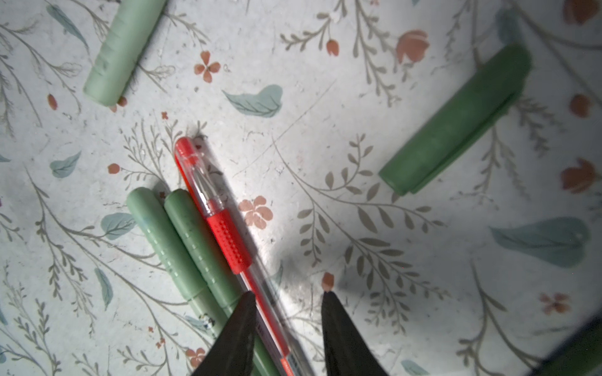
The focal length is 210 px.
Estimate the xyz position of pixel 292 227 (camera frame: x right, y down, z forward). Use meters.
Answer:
(0.000, 0.019, 0.103)

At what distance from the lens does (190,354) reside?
128mm

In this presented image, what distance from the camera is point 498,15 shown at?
76mm

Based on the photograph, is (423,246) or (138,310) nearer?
(423,246)

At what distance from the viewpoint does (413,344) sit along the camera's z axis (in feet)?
0.332

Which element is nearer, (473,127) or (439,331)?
(473,127)

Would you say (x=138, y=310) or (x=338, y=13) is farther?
(x=138, y=310)

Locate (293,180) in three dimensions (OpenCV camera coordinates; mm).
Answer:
(1, -2, 99)

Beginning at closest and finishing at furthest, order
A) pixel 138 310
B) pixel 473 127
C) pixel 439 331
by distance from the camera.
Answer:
1. pixel 473 127
2. pixel 439 331
3. pixel 138 310

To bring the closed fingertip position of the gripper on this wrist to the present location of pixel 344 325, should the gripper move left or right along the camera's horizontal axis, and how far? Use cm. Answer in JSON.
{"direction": "right", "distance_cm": 1.8}

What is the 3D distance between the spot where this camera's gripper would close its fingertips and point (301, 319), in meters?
0.022

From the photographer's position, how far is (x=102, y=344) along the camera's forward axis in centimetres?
14.1

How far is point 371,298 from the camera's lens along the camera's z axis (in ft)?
0.333

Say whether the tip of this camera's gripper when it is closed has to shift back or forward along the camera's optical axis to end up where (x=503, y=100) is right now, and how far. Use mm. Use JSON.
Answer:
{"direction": "back", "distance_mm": 23}

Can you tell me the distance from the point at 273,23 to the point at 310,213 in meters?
0.079

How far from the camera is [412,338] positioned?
3.97 inches

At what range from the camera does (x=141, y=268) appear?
125 mm

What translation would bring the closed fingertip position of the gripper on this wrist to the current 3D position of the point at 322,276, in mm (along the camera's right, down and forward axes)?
(15, -8, 9)

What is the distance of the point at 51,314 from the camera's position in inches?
5.74

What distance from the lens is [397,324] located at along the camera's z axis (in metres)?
0.101

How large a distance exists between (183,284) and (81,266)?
0.084 meters

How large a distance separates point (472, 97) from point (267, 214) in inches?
3.60

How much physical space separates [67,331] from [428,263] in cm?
23.0

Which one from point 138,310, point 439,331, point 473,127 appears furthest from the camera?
point 138,310

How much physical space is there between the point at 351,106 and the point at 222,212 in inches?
2.88

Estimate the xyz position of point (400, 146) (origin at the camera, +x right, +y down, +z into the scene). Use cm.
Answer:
(4.6, -1.5, 8.9)
